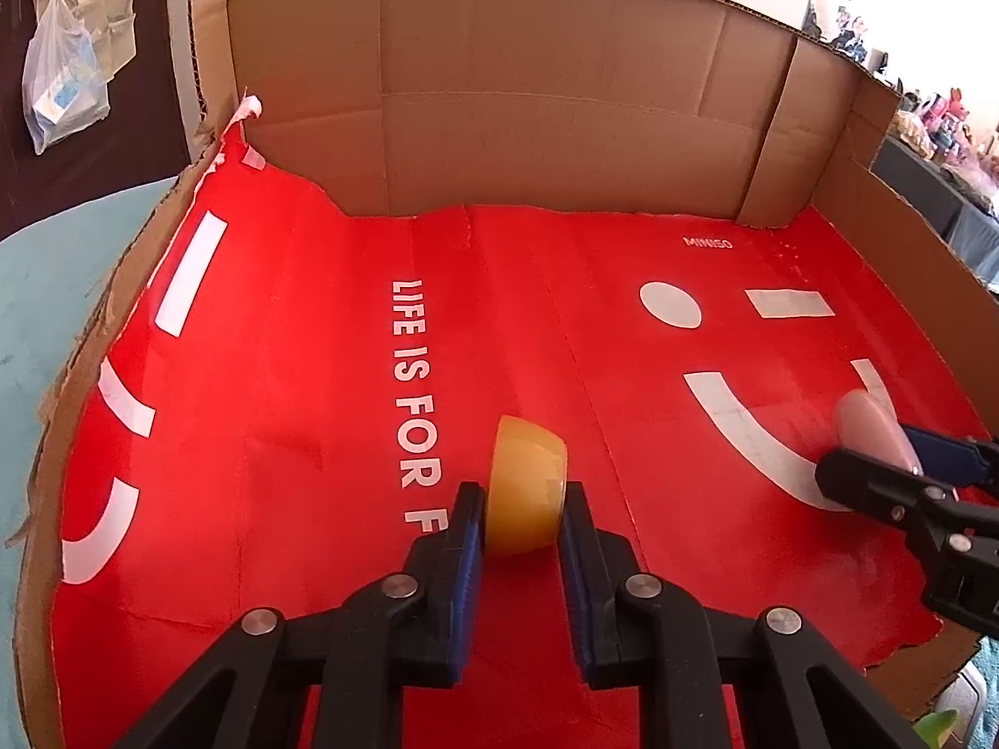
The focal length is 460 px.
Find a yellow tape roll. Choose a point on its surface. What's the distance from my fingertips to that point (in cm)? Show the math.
Where the fingertips would meet: at (517, 501), depth ≈ 13.1 cm
Yellow tape roll: at (526, 486), depth ≈ 10.5 cm
Forward = object depth − fingertip depth = 10.5 − 13.1 = -2.6 cm
Right of the fingertips ≈ 0.2 cm
Down from the fingertips ≈ -1.0 cm
Straight-line distance = √(forward² + right² + down²) = √((-2.6)² + 0.2² + (-1.0)²) = 2.8 cm
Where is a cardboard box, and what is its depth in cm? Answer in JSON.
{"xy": [560, 90], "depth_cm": 18.8}
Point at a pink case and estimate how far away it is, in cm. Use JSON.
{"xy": [870, 427], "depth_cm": 13.0}
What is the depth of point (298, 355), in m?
0.15
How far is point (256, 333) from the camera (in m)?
0.14
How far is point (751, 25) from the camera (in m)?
0.16
